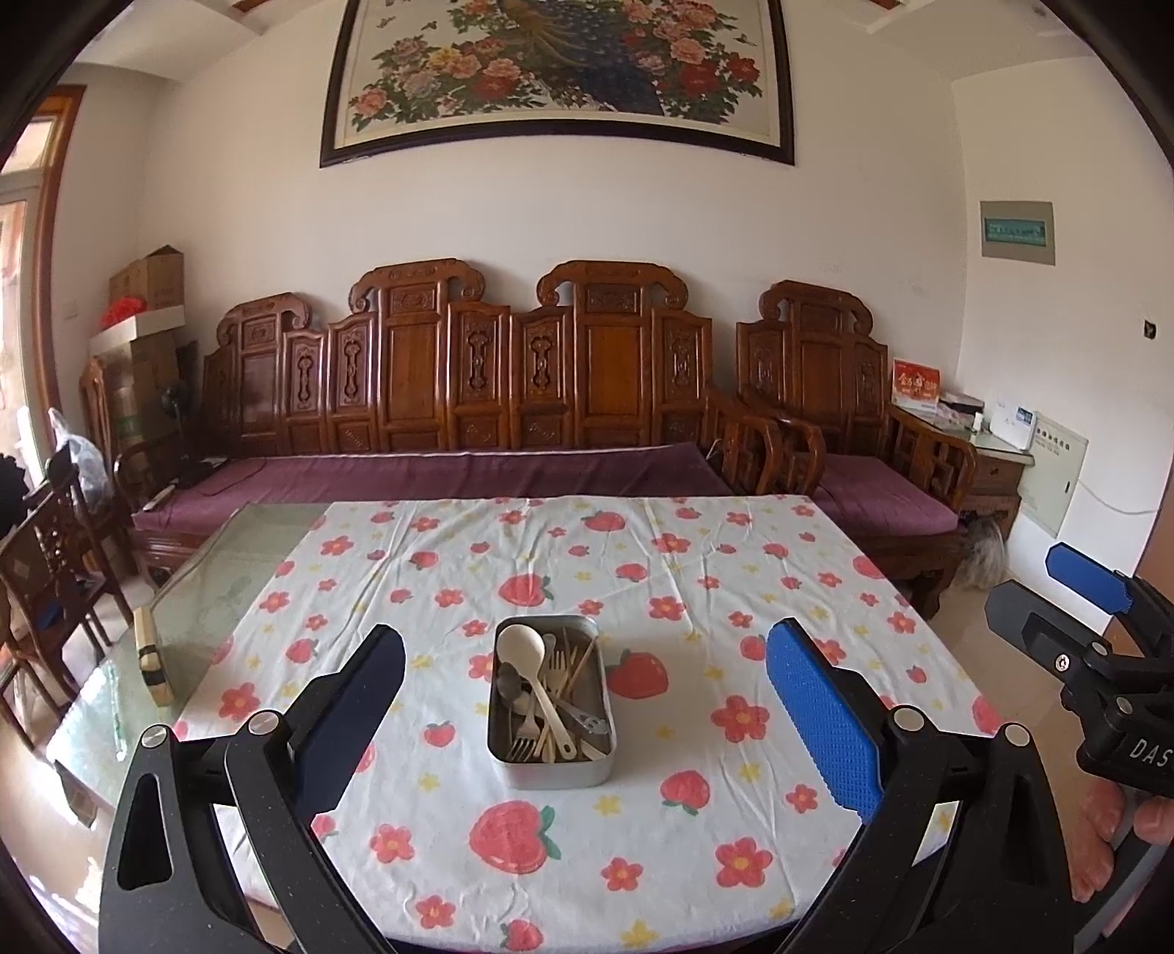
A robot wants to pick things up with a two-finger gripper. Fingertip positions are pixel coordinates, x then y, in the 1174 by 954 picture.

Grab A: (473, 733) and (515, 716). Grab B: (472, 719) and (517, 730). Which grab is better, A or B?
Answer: B

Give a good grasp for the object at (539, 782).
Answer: [[508, 798], [535, 759]]

